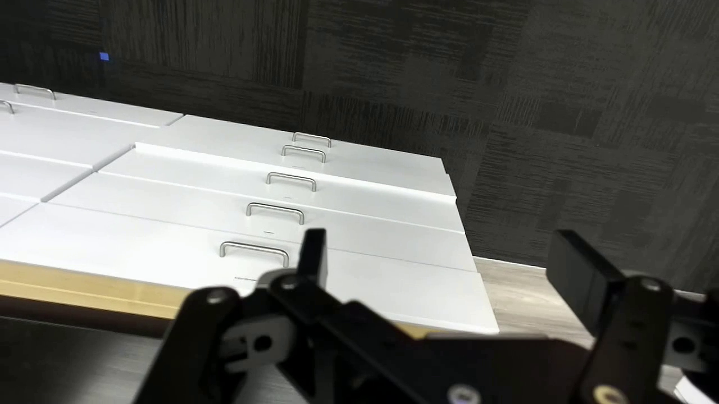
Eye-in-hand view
(1) Does the spot at pixel <612, 66> sit beyond the 0.83m mark from the camera? True or false?
Solution: True
(2) Depth of the spot at pixel <136, 55> from the viewer? Measure in m. Just the number.
Solution: 1.28
(3) Quick one: depth of the spot at pixel <661, 88>? Measure in m. Just the number.
Solution: 1.26
(4) How far apart, point to point, are the spot at pixel <661, 88> and the spot at pixel <136, 55>? Measure in m. Just the number.
Solution: 1.62
(5) How far apart, point to point, are the spot at pixel <424, 98> and the spot at pixel <26, 73>? Measure in m. Just the number.
Solution: 1.27
